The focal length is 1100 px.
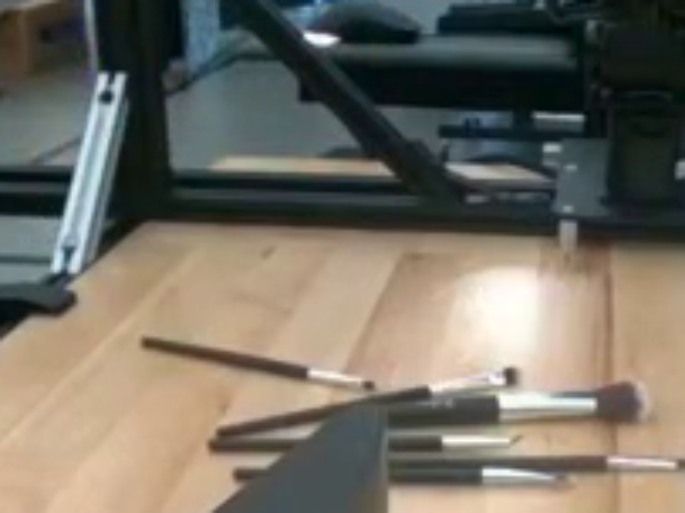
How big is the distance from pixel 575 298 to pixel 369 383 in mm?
160

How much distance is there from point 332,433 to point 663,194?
2.245 feet

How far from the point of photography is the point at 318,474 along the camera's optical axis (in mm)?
86

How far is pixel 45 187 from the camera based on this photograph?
84.2 cm

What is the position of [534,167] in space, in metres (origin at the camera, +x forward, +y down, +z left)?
(0.884, -0.073, -0.159)

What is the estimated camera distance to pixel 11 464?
0.492 m

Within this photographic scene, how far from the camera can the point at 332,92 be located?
2.489 ft

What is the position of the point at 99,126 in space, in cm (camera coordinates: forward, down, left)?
(76.3, -8.8, 16.2)

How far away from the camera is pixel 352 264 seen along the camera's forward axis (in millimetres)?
714

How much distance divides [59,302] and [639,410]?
341 mm

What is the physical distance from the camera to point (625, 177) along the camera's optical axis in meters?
0.741

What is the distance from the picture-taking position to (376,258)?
72.6 cm

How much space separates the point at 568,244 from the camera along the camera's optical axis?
72.8cm

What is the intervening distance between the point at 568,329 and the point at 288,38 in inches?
11.41

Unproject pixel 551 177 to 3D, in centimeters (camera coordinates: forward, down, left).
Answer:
(86.1, -6.3, -16.8)

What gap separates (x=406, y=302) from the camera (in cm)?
64.8

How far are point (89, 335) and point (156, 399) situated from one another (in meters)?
0.097

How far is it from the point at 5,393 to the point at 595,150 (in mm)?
493
